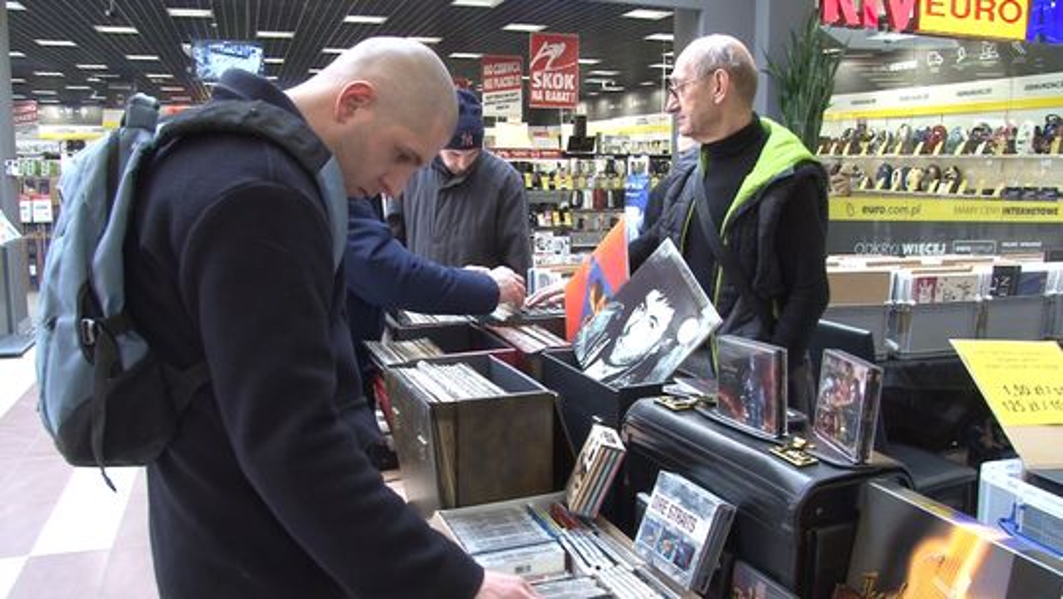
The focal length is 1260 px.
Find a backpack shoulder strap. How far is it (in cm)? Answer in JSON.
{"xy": [278, 136], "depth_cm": 151.6}
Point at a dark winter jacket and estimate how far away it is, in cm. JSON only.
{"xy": [762, 243], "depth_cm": 286.2}
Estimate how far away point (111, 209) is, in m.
1.536
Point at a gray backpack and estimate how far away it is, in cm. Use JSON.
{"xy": [93, 296], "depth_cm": 153.1}
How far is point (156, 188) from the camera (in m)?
1.510
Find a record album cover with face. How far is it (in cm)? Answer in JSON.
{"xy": [648, 324], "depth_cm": 222.1}
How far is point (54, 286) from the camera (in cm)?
156.1
